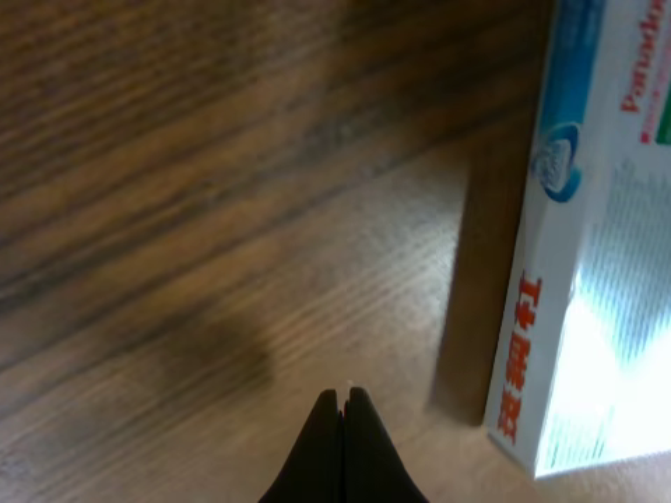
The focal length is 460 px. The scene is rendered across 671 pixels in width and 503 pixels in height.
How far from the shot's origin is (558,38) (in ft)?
0.32

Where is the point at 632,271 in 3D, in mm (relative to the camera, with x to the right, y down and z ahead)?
(71, 5, 105)

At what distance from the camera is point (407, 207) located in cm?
10.8

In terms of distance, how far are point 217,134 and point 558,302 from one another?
0.09m

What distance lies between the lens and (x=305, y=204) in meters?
0.10

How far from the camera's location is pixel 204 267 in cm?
9.6

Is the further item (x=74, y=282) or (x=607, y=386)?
(x=607, y=386)

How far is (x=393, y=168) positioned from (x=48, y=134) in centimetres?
6.8

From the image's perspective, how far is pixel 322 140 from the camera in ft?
0.32

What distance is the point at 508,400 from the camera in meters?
0.12

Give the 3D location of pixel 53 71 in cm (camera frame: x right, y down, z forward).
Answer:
(-4.8, -3.1, 7.8)

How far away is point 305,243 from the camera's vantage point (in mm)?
102

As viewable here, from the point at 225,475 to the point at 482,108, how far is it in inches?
4.30

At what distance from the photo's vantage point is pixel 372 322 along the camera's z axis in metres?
0.11

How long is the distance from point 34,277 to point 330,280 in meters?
0.06
